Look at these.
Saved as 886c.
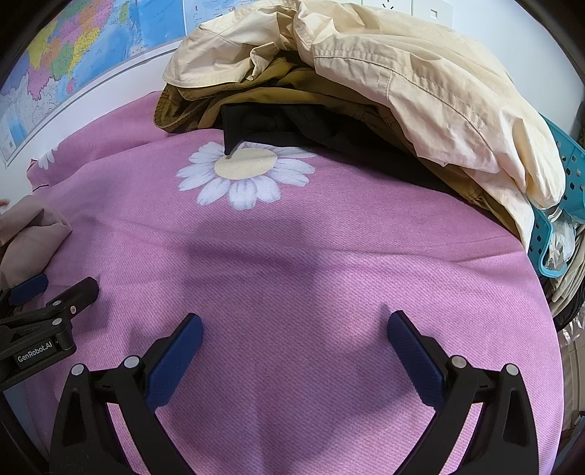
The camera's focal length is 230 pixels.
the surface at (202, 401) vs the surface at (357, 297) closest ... the surface at (202, 401)
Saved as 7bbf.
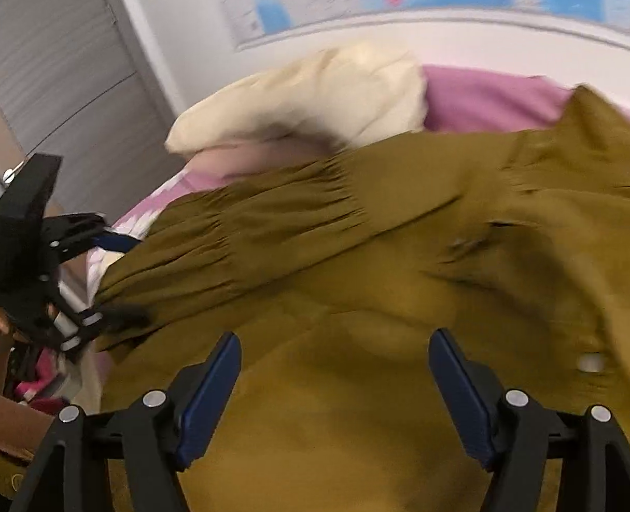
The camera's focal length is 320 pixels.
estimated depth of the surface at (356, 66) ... 36 cm
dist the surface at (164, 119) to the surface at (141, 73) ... 25 cm
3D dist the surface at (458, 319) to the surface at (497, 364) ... 4 cm
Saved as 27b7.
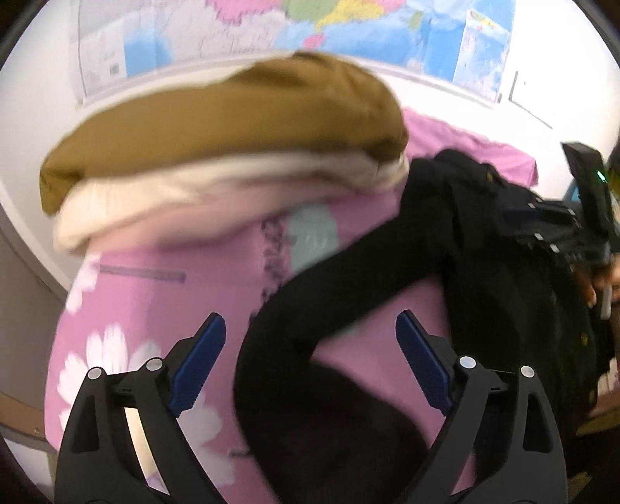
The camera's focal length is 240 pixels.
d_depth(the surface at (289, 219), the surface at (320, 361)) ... 9 cm
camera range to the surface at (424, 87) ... 35 cm
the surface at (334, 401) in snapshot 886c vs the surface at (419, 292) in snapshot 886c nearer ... the surface at (334, 401) in snapshot 886c
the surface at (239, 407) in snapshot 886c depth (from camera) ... 9 cm
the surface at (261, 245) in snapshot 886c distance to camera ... 14 cm
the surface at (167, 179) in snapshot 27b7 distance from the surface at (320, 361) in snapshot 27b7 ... 20 cm
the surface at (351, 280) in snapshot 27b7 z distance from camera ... 18 cm
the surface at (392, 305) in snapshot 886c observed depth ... 11 cm
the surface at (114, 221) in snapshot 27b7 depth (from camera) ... 19 cm
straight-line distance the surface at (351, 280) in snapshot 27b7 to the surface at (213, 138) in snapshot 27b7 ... 15 cm
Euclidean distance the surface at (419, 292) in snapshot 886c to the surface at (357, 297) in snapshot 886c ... 4 cm
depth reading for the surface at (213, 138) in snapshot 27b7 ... 16 cm
